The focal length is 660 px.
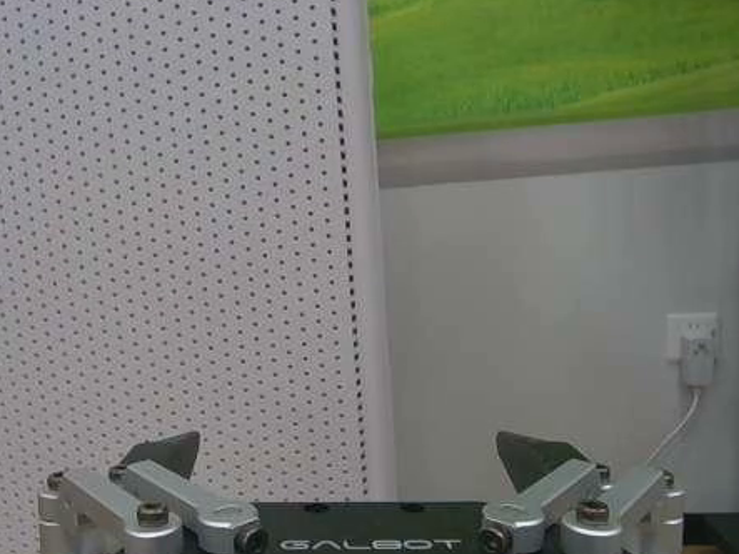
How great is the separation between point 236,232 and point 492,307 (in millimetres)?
646

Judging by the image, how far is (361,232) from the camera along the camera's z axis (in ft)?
2.211

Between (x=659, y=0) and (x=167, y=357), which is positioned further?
(x=659, y=0)

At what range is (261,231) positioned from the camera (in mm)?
670

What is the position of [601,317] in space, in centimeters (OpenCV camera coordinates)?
(40.6, 7.3, 119.1)

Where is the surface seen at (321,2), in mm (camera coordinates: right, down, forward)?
(-47, -263, 635)

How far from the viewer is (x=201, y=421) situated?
27.70 inches

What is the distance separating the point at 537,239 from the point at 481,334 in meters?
0.196

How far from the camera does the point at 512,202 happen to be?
45.97 inches

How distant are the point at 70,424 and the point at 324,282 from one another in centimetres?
33.7

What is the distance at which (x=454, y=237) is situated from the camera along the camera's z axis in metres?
1.184

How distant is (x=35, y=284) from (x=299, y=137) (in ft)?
1.092

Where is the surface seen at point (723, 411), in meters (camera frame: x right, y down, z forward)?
(0.623, 0.239, 1.203)

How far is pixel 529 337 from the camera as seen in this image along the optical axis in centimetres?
120.4

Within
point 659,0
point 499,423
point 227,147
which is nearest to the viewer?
point 227,147

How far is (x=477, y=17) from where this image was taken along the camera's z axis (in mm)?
1123

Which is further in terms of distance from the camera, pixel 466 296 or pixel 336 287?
pixel 466 296

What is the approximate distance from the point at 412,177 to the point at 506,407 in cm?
45.5

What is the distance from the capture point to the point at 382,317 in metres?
0.713

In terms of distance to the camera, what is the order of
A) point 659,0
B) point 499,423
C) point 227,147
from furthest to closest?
point 499,423 → point 659,0 → point 227,147

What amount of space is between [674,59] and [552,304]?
0.445 meters

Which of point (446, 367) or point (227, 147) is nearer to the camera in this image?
point (227, 147)

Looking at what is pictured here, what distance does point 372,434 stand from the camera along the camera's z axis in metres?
0.707
